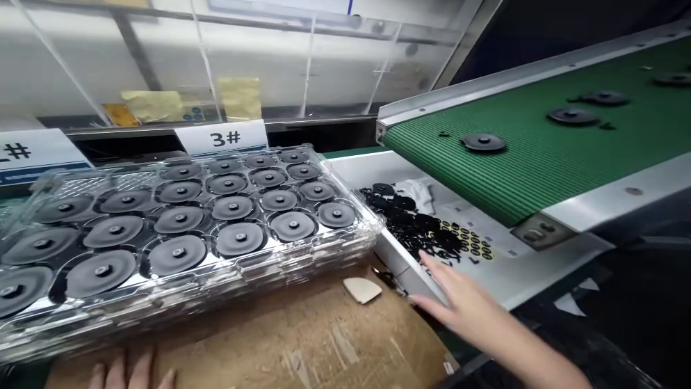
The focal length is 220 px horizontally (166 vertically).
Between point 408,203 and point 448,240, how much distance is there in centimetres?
14.5

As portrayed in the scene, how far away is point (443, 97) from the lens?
50.9 cm

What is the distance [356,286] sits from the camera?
1.359 ft

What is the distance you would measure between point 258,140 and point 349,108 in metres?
0.300

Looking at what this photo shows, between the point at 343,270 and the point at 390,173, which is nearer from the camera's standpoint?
the point at 343,270

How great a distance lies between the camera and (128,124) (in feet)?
1.302

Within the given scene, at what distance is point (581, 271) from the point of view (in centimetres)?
55.9

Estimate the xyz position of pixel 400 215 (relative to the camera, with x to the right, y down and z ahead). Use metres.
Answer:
(0.135, 0.065, 0.576)

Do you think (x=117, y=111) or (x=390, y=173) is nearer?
(x=117, y=111)

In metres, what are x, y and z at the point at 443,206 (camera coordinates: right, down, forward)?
(0.261, 0.036, 0.635)

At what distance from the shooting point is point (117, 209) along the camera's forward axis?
0.937ft

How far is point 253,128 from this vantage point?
52.9cm

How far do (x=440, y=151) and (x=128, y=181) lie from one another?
57.4cm

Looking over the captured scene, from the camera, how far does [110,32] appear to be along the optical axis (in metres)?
0.264

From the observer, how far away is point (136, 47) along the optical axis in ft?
0.962

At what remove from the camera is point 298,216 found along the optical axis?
0.336 meters

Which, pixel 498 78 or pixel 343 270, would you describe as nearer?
pixel 343 270

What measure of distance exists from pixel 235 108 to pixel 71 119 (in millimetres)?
319

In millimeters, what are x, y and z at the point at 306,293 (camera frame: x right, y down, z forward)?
(-71, 225, 401)

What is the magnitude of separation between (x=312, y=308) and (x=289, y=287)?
55mm

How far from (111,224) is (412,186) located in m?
0.670
